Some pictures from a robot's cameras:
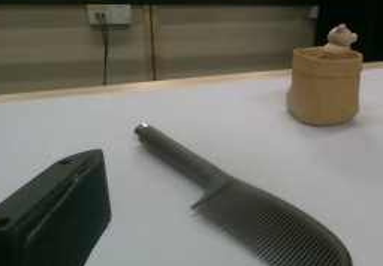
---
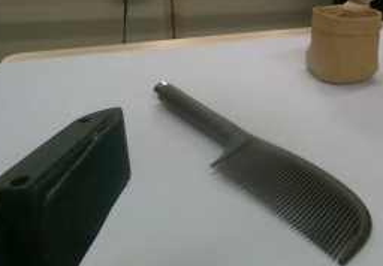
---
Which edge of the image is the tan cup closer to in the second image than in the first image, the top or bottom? top
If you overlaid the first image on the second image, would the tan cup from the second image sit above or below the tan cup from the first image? above
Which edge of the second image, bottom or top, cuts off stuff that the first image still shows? top
